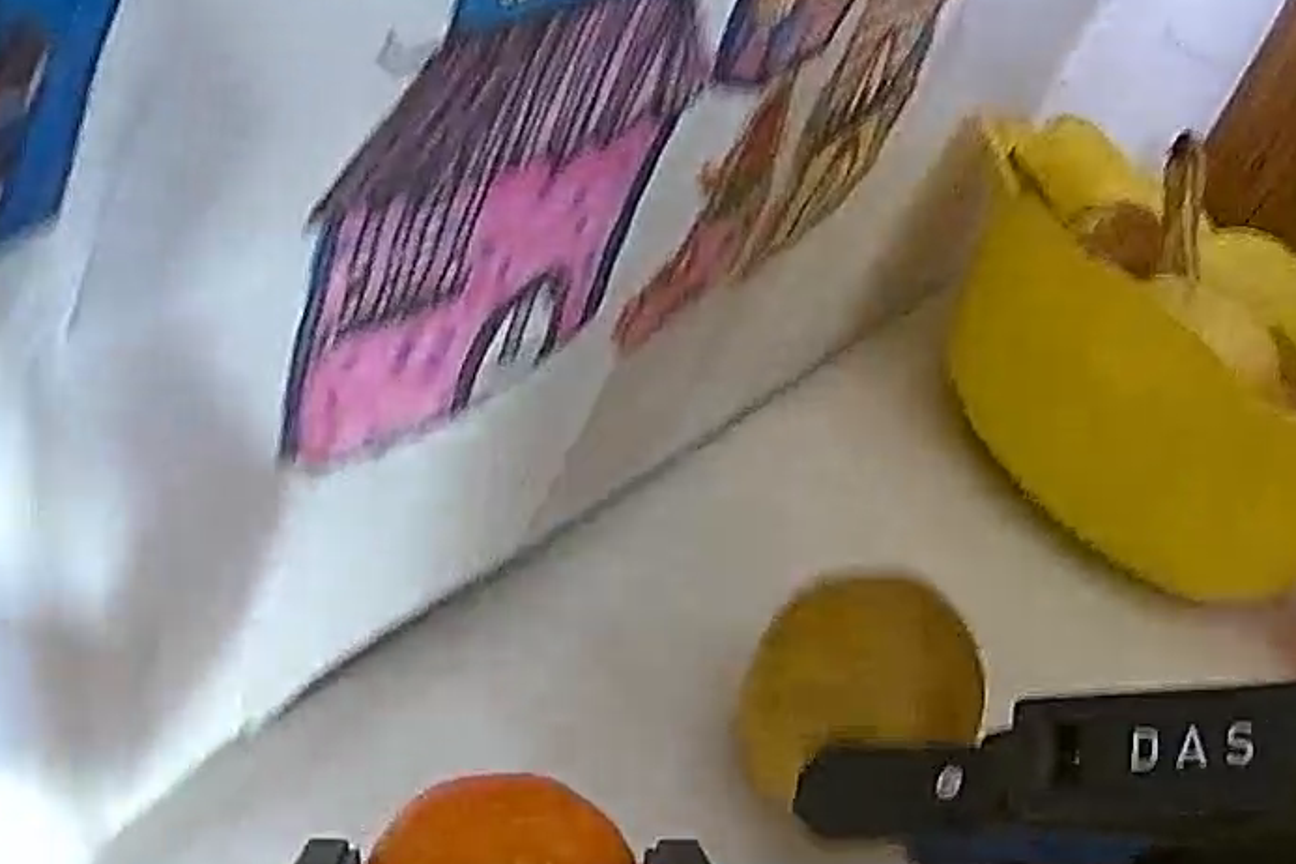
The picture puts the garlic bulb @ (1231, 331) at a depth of 14.8 inches.
